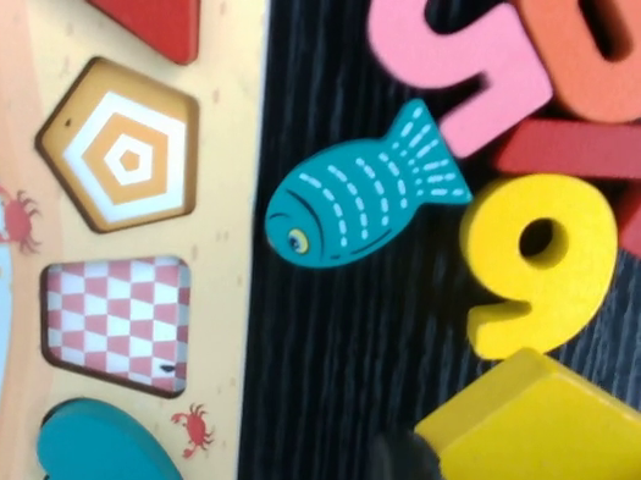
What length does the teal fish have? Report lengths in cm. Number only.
3.9

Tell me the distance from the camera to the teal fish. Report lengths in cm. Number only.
14.7

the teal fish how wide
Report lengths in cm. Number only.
2.2

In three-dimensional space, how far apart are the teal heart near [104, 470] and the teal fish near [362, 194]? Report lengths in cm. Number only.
8.7

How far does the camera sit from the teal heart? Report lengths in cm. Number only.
17.4

